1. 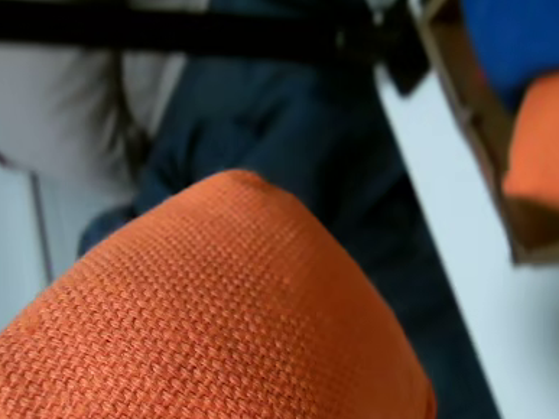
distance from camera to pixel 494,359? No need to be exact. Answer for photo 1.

13 inches

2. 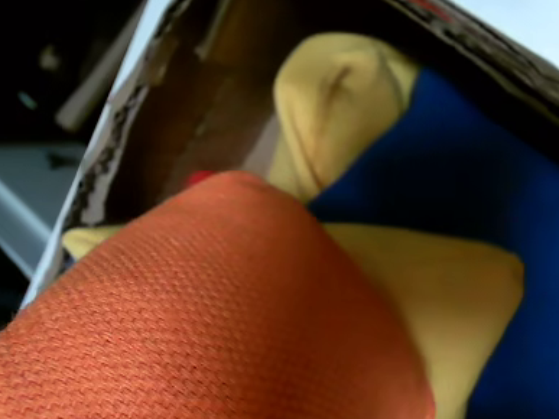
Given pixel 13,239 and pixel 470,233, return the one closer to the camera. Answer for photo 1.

pixel 470,233

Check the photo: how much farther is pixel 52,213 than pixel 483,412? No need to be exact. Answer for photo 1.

22 inches

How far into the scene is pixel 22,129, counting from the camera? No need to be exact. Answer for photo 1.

34 inches

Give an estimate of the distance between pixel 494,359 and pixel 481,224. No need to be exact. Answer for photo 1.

4 inches

